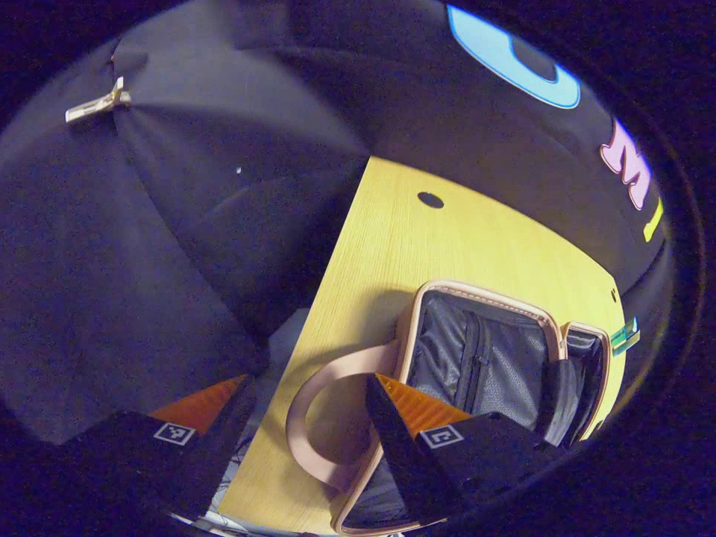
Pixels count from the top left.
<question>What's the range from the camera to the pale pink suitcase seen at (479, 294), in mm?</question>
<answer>219mm</answer>
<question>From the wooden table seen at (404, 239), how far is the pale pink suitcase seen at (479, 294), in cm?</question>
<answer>16.9cm</answer>
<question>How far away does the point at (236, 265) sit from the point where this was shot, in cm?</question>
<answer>42.4cm</answer>
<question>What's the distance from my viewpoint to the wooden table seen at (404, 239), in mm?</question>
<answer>358mm</answer>
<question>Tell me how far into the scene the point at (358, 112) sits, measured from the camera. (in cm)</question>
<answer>39.3cm</answer>
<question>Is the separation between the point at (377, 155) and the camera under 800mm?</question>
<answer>Yes</answer>
